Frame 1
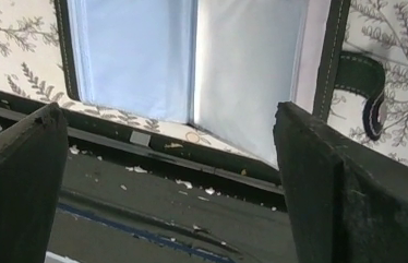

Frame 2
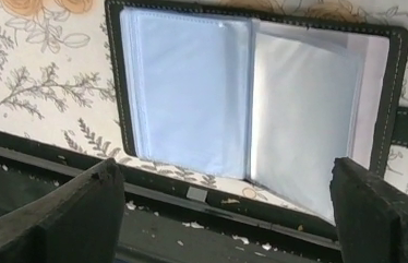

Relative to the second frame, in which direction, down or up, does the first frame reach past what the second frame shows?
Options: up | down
down
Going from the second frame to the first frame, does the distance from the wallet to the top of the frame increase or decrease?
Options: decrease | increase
decrease
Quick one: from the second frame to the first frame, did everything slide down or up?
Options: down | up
up
